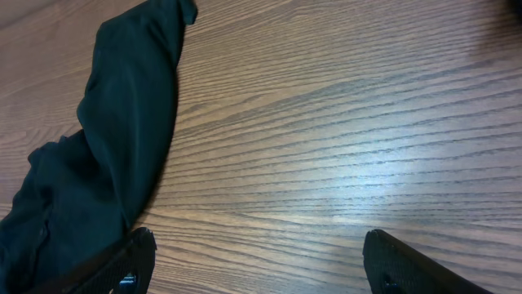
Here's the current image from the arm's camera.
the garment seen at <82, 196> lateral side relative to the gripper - left
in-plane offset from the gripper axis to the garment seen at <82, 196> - 0.202 m to the left / 0.106 m down
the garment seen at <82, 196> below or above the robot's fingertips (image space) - above
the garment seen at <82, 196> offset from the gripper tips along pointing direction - 0.176 m
